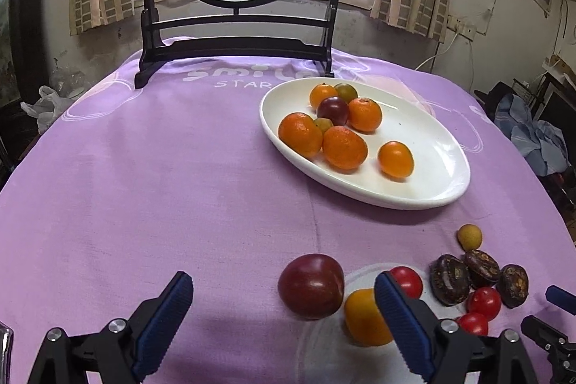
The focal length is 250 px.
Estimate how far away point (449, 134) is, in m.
0.274
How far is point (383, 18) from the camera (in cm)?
69.0
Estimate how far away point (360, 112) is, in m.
0.270
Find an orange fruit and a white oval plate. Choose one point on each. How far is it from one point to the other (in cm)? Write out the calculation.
Orange fruit: at (343, 147), depth ≈ 21.3 cm
White oval plate: at (440, 178), depth ≈ 24.6 cm
Offset across the image ≈ 13.0 cm
Depth offset = 24.6 − 21.3 = 3.3 cm
Total distance = √(offset across the image² + depth offset²) = √(13.0² + 3.3²) = 13.4 cm
